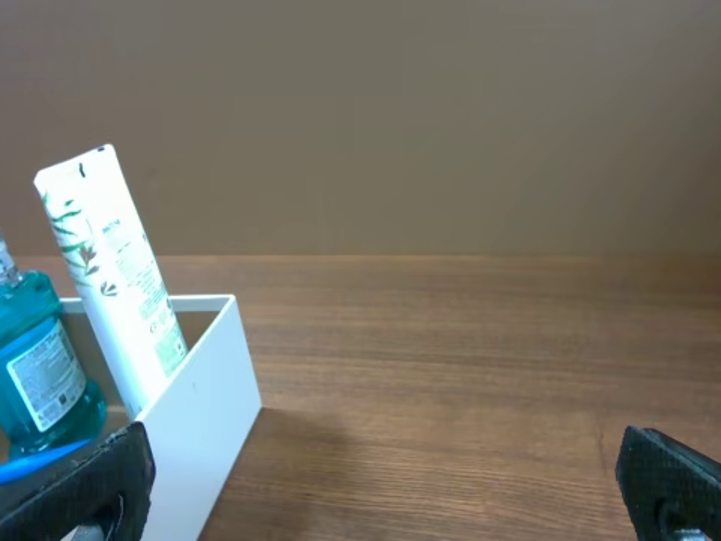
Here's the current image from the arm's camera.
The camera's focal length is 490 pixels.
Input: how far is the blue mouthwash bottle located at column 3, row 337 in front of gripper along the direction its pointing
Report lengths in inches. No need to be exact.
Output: 7
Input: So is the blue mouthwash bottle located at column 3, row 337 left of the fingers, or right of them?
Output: left
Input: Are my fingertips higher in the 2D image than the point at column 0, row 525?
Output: yes
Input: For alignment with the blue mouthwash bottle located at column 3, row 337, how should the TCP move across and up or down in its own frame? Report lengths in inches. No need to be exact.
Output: left: 9, down: 3
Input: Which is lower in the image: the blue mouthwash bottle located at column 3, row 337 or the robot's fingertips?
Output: the robot's fingertips
